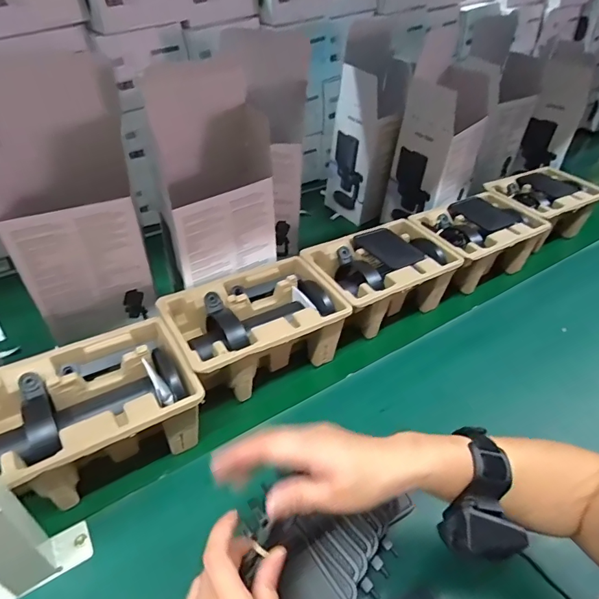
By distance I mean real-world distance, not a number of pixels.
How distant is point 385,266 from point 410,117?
1.110ft

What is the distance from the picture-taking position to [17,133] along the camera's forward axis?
0.528 m

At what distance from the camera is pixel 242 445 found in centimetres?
33.7

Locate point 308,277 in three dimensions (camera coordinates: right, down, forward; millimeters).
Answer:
(13, -33, 644)

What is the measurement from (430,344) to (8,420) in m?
0.716

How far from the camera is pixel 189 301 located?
57.9 centimetres

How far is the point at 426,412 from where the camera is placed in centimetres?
95.7

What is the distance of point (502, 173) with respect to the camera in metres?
1.075

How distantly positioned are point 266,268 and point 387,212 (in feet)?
1.324

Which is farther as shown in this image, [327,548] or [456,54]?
[456,54]

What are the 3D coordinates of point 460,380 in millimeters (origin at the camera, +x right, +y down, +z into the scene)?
(338, 169, 903)

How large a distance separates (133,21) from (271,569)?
2.483 feet

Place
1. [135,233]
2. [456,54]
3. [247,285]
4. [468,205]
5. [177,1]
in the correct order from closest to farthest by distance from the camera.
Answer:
[135,233] < [247,285] < [177,1] < [468,205] < [456,54]

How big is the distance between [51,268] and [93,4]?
1.322 ft

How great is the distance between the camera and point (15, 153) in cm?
53.4

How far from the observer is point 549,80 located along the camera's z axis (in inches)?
41.57

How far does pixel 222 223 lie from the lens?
580 millimetres

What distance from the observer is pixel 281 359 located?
0.616 m

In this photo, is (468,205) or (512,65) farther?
(512,65)

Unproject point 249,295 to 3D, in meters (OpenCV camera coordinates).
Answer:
(-0.072, -0.005, 0.625)

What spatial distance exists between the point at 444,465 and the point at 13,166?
23.22 inches

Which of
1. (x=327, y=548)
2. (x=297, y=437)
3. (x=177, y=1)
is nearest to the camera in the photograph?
(x=297, y=437)

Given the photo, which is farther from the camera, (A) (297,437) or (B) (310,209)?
(B) (310,209)
